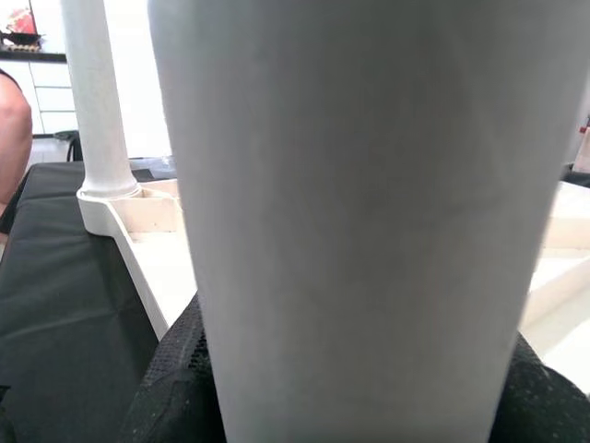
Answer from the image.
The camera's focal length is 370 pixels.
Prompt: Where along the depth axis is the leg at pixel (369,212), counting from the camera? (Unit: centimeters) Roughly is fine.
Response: 5 centimetres

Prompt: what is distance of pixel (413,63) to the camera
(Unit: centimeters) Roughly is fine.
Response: 4 centimetres

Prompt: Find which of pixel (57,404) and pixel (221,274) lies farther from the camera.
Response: Pixel (57,404)

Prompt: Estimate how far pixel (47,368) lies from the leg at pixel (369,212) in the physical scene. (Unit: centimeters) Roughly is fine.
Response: 23 centimetres

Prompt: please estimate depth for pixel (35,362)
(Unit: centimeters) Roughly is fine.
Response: 21 centimetres

